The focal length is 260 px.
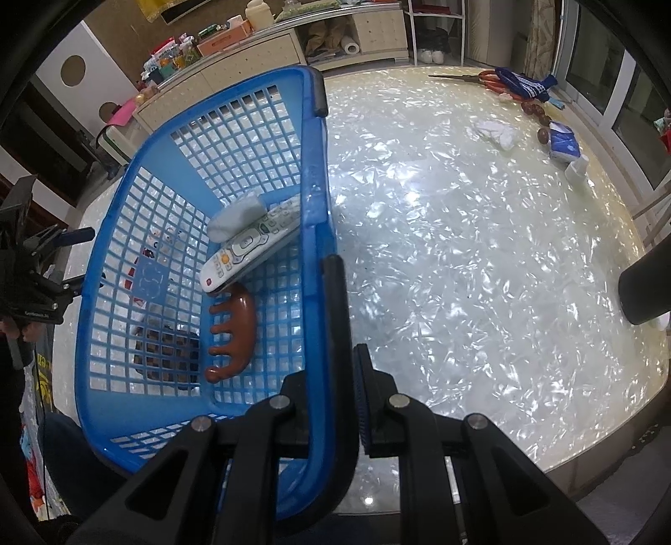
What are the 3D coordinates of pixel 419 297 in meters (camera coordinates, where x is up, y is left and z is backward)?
(-0.009, -0.068, -0.208)

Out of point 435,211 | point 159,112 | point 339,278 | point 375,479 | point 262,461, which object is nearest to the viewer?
point 262,461

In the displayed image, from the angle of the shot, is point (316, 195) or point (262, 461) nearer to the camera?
point (262, 461)

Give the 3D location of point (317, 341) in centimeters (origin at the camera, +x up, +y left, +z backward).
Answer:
(-1.6, 0.6, -7.4)

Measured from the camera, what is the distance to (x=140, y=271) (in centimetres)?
15.9

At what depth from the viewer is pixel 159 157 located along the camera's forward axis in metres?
0.17

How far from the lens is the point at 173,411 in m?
0.16

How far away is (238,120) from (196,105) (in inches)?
1.77

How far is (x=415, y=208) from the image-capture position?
0.773ft

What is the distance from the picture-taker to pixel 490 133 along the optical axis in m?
0.24

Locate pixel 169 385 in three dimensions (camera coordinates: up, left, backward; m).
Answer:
(-0.080, 0.134, -0.163)

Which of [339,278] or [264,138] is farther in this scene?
[264,138]

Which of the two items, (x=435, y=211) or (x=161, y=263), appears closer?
(x=161, y=263)

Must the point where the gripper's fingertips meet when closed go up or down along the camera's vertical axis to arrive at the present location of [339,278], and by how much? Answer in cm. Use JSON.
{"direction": "up", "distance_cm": 3.8}

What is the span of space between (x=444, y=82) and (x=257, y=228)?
15.39 inches

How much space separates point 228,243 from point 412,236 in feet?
0.56

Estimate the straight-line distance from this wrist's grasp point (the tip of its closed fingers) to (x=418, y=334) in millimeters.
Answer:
94

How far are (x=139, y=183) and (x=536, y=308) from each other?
368 mm

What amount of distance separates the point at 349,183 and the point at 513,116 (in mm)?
290

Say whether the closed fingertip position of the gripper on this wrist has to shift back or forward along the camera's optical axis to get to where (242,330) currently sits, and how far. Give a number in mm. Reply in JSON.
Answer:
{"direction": "forward", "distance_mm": 74}

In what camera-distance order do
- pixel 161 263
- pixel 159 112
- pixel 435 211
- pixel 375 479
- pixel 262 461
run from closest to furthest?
pixel 262 461 < pixel 375 479 < pixel 161 263 < pixel 435 211 < pixel 159 112

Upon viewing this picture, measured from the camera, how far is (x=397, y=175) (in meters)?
0.25

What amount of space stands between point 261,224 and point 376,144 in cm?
17.1

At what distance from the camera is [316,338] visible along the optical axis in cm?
7.4

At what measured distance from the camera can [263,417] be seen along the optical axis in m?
0.07

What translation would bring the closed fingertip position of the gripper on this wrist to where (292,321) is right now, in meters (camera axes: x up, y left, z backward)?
(0.006, 0.039, -0.085)

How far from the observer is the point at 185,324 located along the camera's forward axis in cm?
20.4
